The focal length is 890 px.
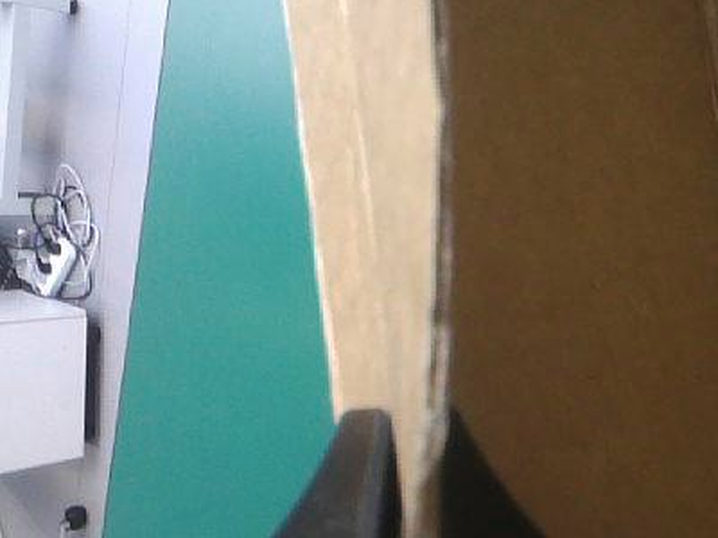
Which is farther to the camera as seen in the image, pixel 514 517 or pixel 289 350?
pixel 289 350

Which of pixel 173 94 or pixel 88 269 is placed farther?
pixel 88 269

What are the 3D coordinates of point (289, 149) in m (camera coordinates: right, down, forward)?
(-0.032, -0.056, 0.413)

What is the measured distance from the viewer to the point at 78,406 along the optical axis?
2.30 metres

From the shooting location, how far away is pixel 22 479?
274.8 cm

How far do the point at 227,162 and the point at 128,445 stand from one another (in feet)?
0.65

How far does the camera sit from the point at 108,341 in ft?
7.29

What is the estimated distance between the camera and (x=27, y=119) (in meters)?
2.47

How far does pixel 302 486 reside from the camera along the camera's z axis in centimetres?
41.8

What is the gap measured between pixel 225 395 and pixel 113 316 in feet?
5.94

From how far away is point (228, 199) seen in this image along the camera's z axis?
17.81 inches

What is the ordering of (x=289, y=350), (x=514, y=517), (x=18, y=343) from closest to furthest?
(x=514, y=517)
(x=289, y=350)
(x=18, y=343)

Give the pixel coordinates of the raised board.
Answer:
(600, 210)

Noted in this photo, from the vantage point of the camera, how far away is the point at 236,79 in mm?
443

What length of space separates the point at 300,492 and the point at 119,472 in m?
0.18

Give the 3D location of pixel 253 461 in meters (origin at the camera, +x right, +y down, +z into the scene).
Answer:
(-0.052, 0.095, 0.446)

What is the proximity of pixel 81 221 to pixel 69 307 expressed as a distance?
225 millimetres

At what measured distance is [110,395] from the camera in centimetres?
225.1
